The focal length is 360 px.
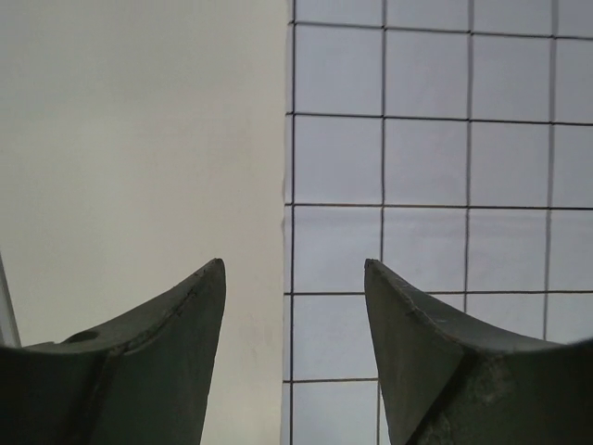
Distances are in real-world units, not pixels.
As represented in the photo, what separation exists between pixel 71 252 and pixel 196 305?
0.270m

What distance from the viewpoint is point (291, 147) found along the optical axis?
0.327m

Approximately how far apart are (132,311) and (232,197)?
238 mm

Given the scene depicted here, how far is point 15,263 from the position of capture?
31.3cm

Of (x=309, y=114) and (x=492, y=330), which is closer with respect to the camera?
(x=492, y=330)

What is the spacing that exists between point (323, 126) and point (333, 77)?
46 mm

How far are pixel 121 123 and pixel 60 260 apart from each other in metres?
0.132

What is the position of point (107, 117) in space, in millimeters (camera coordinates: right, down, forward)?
(-169, -93, 314)

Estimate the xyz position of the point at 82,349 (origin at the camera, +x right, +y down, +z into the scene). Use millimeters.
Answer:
(-35, 20, 58)

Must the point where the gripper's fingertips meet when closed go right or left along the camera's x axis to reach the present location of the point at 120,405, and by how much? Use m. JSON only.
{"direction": "left", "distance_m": 0.029}

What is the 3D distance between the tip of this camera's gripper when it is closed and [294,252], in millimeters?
181

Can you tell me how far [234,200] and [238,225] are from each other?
23 millimetres

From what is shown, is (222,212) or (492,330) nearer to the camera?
(492,330)

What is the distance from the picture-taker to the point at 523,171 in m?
0.344

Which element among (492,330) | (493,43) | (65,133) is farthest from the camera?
(493,43)

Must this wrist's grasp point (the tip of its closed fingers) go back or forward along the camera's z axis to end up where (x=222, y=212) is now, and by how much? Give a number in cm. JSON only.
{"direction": "forward", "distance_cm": 17.5}

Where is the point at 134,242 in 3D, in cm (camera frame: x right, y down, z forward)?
(-14.6, 1.7, 32.0)

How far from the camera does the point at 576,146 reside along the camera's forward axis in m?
0.347

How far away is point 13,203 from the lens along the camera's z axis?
31.1 cm

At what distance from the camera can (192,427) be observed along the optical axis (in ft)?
0.336

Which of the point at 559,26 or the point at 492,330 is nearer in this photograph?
the point at 492,330

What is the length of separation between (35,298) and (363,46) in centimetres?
37.1

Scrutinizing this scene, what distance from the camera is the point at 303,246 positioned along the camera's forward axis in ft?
1.085

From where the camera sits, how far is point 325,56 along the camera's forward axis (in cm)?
32.7

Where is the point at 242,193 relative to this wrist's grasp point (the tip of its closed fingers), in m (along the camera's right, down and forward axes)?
(-0.049, -0.045, 0.176)

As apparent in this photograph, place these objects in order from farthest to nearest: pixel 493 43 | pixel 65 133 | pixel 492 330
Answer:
pixel 493 43
pixel 65 133
pixel 492 330

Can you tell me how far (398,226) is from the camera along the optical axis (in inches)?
13.25
